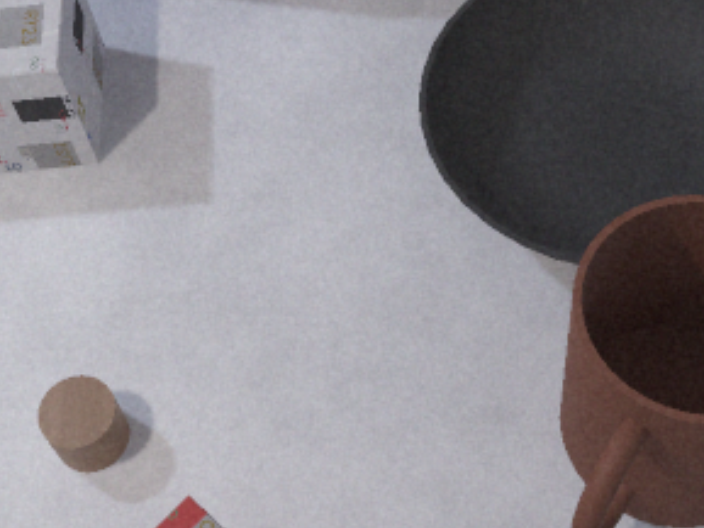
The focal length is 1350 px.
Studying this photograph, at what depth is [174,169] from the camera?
62.4cm

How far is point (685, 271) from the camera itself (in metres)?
0.518

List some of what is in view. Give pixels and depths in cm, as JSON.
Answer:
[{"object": "cylinder", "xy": [84, 424], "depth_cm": 53.5}, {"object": "bowl", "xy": [617, 96], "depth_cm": 61.8}]

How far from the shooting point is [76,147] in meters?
0.617

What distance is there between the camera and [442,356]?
56.5cm

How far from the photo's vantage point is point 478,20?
0.612m

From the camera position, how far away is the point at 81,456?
0.537 m

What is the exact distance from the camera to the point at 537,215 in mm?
586
